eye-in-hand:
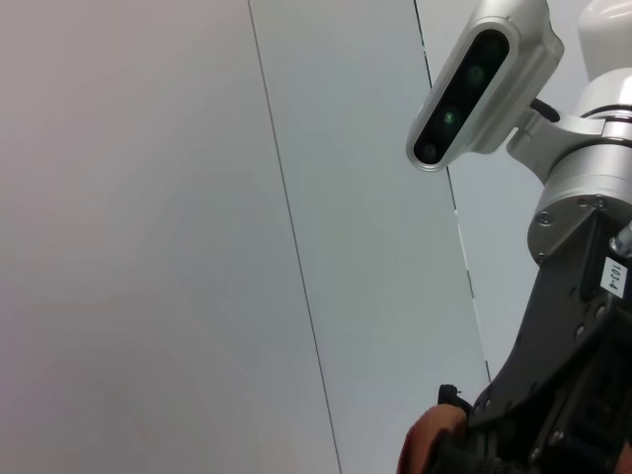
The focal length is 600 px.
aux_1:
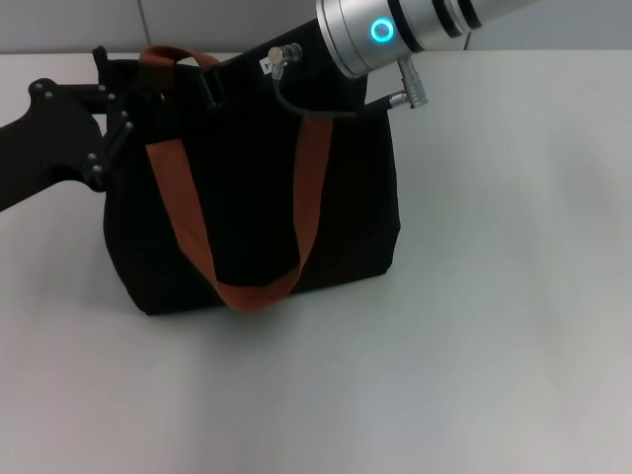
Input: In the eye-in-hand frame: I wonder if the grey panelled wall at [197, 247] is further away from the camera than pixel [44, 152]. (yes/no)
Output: yes
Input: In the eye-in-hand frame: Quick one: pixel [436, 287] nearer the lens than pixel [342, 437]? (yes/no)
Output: no
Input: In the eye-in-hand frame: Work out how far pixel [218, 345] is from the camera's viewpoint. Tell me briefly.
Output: Estimated at 56.4 cm.
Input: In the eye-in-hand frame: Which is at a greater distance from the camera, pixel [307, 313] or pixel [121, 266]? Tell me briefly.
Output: Pixel [307, 313], it's more distant.
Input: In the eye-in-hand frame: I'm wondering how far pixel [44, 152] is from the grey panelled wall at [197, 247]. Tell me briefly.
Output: Just about 15.7 cm.
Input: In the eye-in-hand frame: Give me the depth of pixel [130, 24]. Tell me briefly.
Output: Close to 53.7 cm.
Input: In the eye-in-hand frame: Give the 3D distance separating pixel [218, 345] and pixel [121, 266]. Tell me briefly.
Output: About 12.3 cm.
